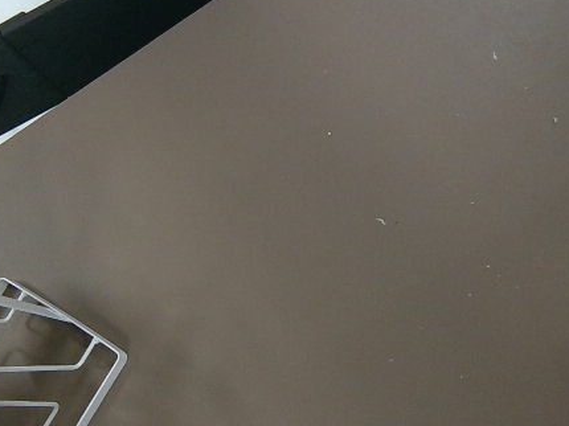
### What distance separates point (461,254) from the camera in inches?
18.0 in.

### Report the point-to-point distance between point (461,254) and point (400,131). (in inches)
4.3 in.

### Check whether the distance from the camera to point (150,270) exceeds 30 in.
No.

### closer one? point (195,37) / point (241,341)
Point (241,341).

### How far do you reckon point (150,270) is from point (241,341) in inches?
3.8 in.

